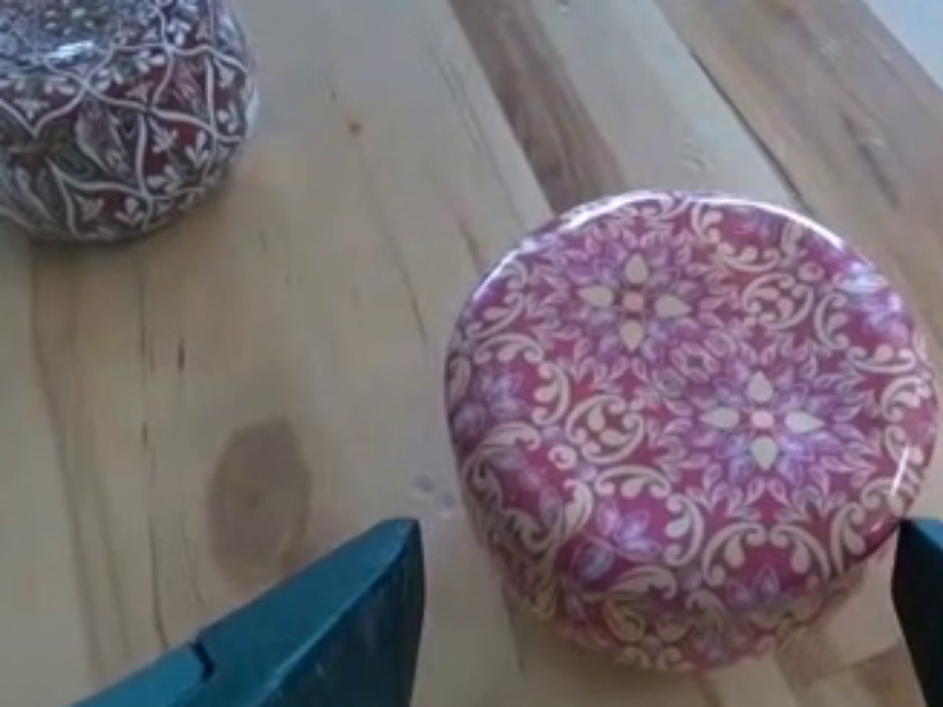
<question>the pink round holder @ (696, 379) broader than 10 cm
Reply YES or NO.</question>
<answer>NO</answer>
<question>The pink round holder @ (696, 379) is how far from the camera, in cm? A rough figure will do.</question>
<answer>11 cm</answer>
